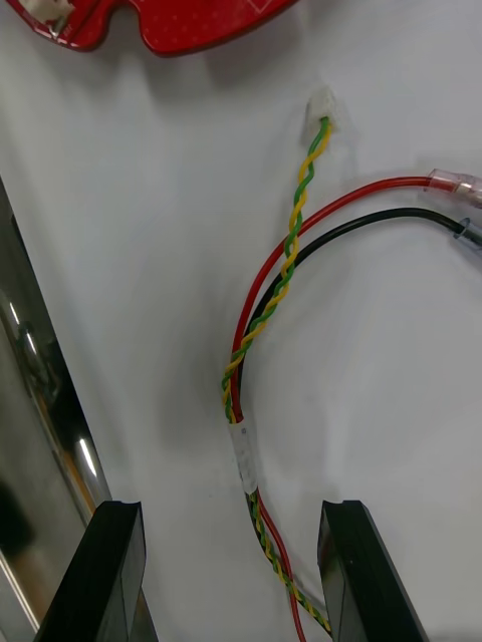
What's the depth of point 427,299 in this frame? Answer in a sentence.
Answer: It's roughly 9.5 cm from the lens.
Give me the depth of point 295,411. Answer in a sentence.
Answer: That's 10.7 cm.
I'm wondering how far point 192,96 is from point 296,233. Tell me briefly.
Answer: Approximately 3.7 cm.
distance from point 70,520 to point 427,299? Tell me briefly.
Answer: About 11.3 cm, straight-line.
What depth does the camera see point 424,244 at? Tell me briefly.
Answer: Somewhere near 9.1 cm.
